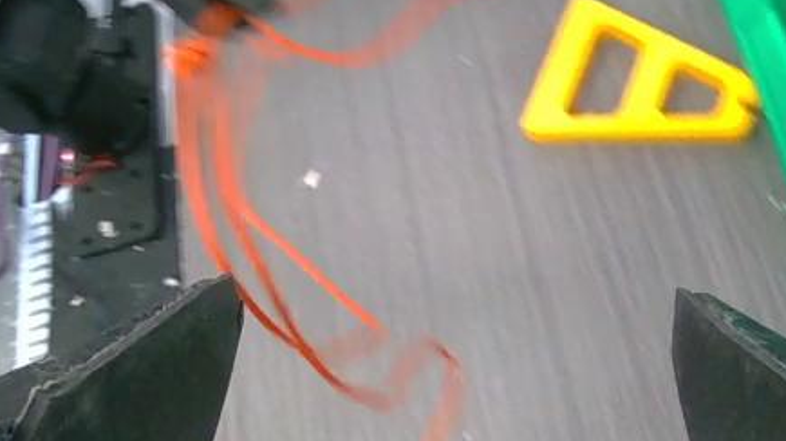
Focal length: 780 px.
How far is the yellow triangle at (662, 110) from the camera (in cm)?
46.3
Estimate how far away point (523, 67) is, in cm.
50.3
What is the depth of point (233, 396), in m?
0.480
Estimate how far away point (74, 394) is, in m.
0.091
